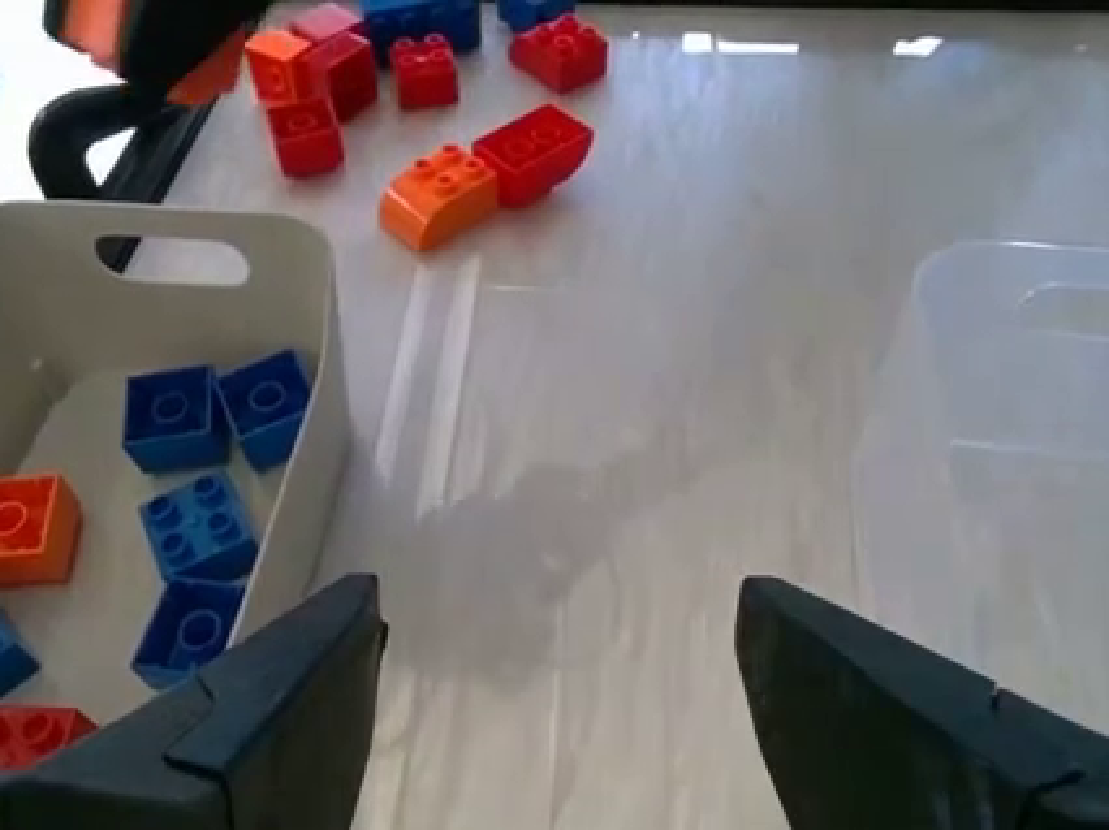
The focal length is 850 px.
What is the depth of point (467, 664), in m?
0.270
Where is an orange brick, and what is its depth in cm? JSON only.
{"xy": [277, 48], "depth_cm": 42.8}
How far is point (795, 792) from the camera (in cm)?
9.0
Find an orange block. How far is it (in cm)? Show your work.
Position in the image: (16, 532)
Endpoints: (10, 476), (17, 583)
Apparent span = sqrt((17 - 10)^2 + (583 - 476)^2) = 107 px
Actual span ≈ 3.7 cm
Distance from the camera = focal length * actual span / apparent span = 850 * 3.7 / 107 = 29.4 cm
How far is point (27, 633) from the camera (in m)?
0.280
